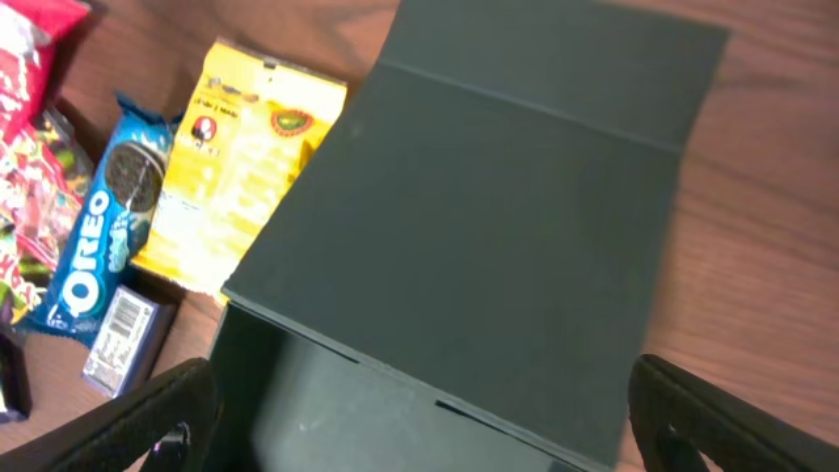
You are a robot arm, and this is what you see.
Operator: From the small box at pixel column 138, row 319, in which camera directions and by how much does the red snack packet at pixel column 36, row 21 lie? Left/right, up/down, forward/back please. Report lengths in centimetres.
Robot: left 9.2 cm, up 22.1 cm, forward 2.2 cm
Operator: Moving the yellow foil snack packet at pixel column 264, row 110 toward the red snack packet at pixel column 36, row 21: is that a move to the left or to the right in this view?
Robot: left
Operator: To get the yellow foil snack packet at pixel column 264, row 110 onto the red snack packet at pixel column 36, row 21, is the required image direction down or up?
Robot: up
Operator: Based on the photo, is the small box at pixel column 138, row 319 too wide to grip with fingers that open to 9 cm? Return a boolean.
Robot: false
